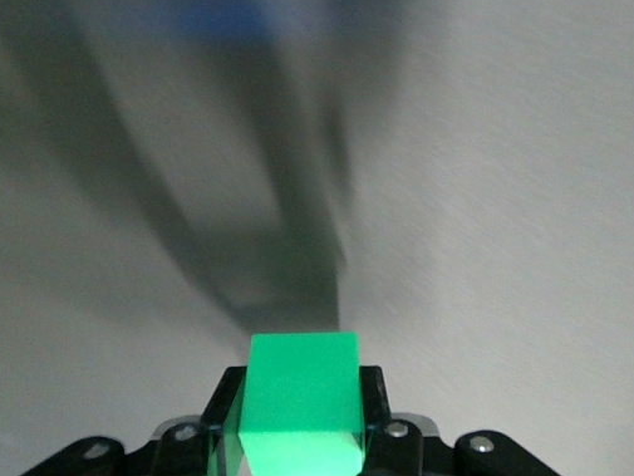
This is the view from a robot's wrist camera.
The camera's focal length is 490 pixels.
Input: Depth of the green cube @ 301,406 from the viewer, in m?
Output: 0.136 meters
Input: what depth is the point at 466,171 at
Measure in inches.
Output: 5.3 inches
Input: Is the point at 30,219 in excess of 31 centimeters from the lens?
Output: nope
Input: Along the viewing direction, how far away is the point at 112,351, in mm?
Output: 189 millimeters
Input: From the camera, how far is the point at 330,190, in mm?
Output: 139 millimeters
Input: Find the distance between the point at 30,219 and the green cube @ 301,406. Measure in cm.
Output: 9.6 centimeters
